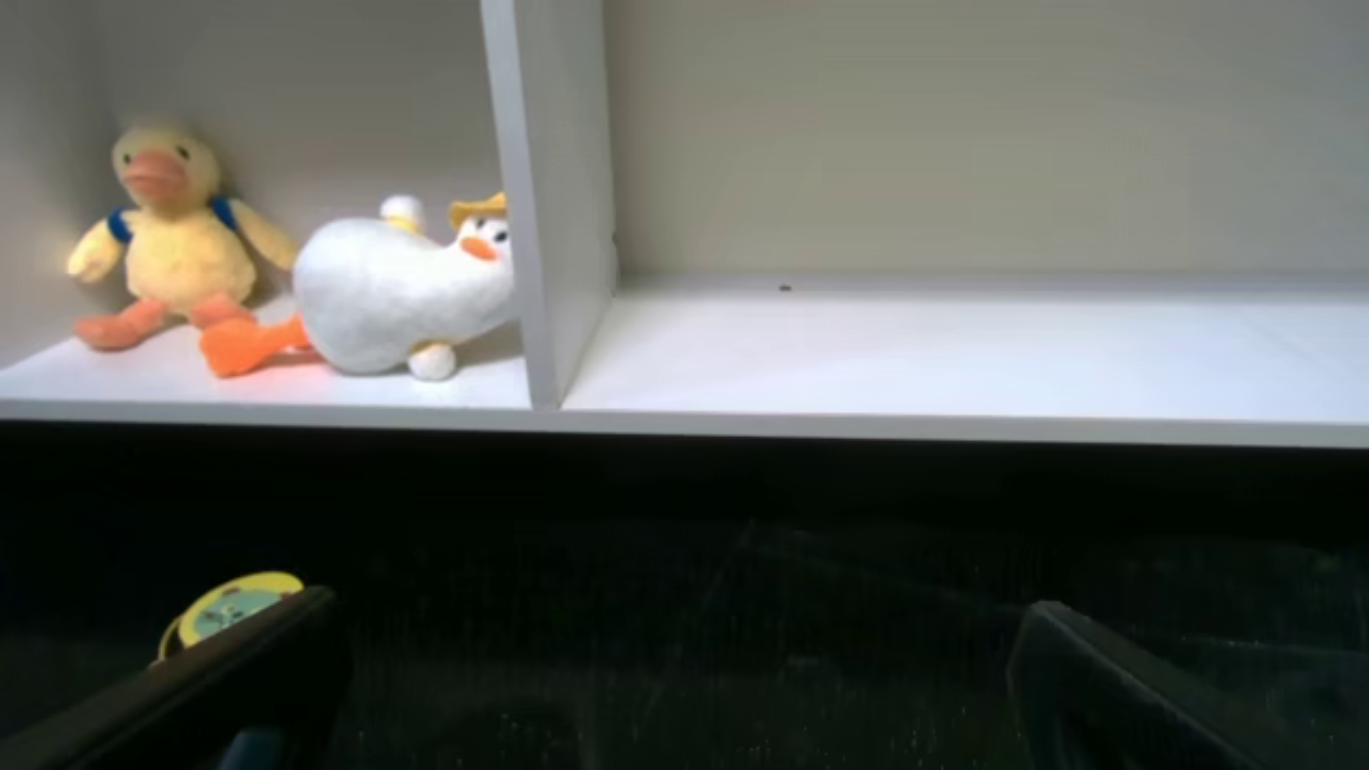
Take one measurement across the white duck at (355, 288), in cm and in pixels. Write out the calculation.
Actual size ≈ 7.7 cm
Opposite edges: (353, 218), (359, 372)
Apparent size = √((359 − 353)² + (372 − 218)²) = 154 px
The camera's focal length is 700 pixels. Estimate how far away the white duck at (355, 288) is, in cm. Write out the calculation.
Depth = focal length × actual size / apparent size = 700 × 7.7 / 154 = 35.0 cm
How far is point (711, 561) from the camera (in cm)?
35.7
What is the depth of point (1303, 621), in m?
0.31
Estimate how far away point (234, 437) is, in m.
0.48
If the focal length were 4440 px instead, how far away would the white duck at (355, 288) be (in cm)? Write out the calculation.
Depth = focal length × actual size / apparent size = 4440 × 7.7 / 154 = 222.0 cm
